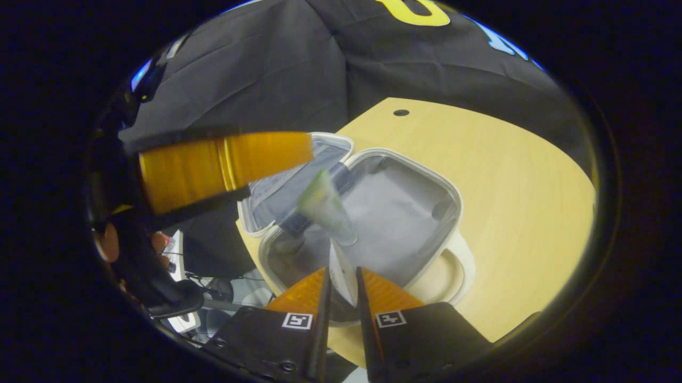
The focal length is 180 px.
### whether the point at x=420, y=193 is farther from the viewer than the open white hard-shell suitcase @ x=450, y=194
Yep

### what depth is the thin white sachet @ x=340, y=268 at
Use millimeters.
123 millimeters

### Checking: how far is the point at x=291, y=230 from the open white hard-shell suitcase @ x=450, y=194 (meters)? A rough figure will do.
0.24 meters

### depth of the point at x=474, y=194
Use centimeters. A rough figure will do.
23 centimeters

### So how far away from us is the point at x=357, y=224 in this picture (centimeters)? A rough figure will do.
28 centimeters

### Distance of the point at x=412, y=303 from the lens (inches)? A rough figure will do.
3 inches

